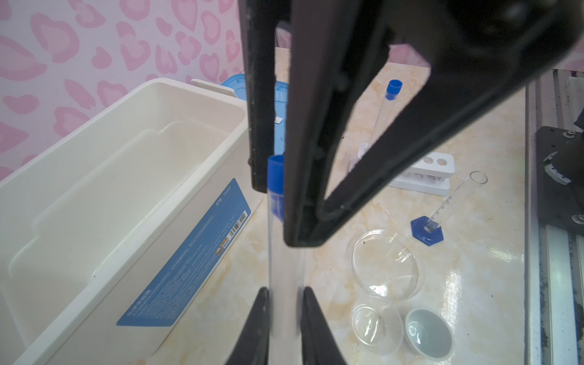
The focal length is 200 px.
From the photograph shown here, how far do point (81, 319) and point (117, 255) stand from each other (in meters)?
0.04

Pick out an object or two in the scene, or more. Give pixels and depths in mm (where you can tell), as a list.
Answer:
- thin test tube [284, 265]: 77 mm
- blue cap [275, 176]

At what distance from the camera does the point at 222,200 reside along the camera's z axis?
0.27m

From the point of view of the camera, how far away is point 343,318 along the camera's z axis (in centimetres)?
26.6

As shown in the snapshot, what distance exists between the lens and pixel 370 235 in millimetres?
319

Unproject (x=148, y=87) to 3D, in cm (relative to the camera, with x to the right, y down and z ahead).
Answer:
(-22.2, -14.5, 33.4)

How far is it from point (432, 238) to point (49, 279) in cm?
54.9

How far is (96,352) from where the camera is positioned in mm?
187

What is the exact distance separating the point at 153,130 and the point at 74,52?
0.21 metres

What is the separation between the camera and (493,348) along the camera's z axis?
0.756 ft

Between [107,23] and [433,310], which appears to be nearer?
[433,310]

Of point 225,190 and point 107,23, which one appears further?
point 107,23

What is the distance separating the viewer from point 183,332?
0.28 m

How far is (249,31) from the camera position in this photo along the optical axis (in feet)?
0.21

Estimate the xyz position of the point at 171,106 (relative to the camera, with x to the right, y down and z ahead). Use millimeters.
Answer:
(-198, -125, 359)

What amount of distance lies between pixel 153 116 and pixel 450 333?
49.7cm

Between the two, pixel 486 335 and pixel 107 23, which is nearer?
pixel 486 335

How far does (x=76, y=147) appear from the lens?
0.29m
